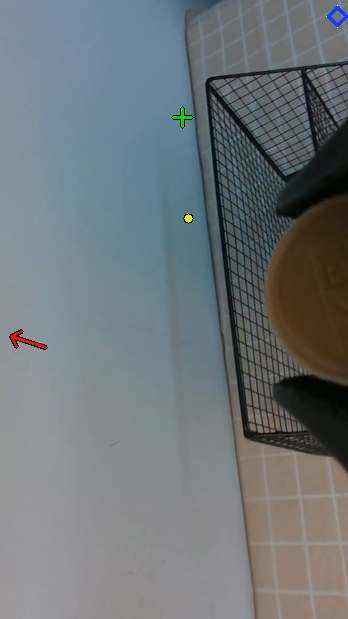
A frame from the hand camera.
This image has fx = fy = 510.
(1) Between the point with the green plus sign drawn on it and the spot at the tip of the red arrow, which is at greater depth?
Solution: point with the green plus sign drawn on it
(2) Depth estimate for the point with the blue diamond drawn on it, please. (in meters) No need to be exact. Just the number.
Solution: 0.75
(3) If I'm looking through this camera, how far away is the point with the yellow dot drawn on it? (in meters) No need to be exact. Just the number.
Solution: 0.70
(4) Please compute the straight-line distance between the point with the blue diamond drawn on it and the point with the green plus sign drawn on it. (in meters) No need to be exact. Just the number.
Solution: 0.28
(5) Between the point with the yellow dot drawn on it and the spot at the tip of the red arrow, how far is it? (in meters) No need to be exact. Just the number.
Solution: 0.36
